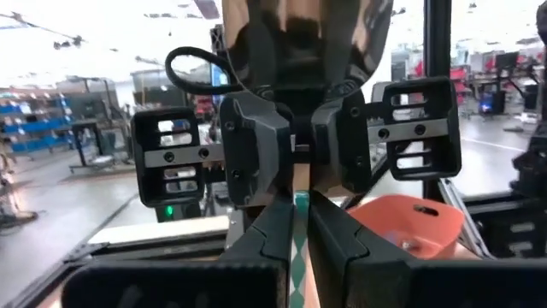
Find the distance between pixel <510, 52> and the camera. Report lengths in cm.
446
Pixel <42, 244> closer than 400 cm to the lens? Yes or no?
Yes
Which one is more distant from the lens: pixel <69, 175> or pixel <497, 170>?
pixel <69, 175>
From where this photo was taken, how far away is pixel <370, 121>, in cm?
16
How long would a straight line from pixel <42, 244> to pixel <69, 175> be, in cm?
295
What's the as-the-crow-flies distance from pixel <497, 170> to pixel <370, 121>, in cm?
361
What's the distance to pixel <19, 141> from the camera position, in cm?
512
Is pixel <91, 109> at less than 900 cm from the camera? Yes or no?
Yes
